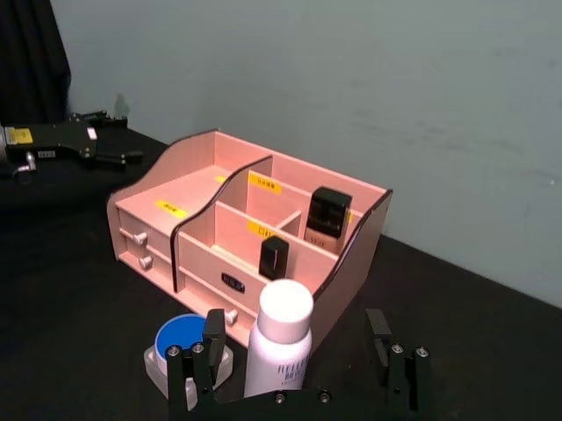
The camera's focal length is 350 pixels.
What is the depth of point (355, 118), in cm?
53.9
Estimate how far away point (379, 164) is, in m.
0.544
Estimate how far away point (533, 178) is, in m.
0.434
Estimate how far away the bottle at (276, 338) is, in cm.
23.0
